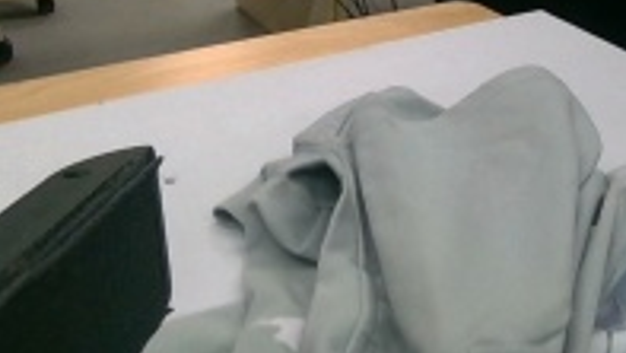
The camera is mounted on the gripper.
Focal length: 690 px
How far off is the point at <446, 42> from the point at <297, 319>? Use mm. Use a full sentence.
The distance from the point at <297, 319> to the point at <446, 42> is 326 mm.
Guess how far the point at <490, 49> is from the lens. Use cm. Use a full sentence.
In camera coordinates, the point at <490, 49> has a depth of 53.2 cm.
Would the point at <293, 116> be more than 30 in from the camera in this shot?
No.
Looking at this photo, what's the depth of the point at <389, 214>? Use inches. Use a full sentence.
The z-distance from the camera to the point at <389, 214> is 10.6 in.
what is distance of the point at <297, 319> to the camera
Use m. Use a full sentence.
The point at <297, 319> is at a depth of 0.286 m.
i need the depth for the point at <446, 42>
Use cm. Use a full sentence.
The distance from the camera to the point at <446, 42> is 54.3 cm.
